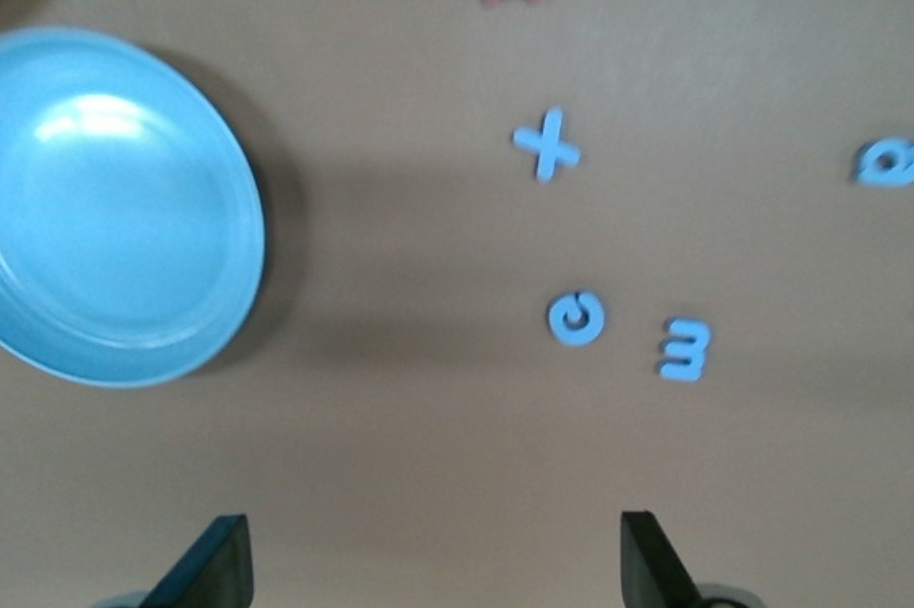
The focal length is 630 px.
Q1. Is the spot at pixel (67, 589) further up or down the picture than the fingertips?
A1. down

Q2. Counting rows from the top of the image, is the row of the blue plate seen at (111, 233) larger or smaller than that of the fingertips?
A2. smaller

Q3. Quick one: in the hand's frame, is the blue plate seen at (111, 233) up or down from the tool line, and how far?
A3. 2.8 inches up

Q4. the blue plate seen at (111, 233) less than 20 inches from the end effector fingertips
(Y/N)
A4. Y

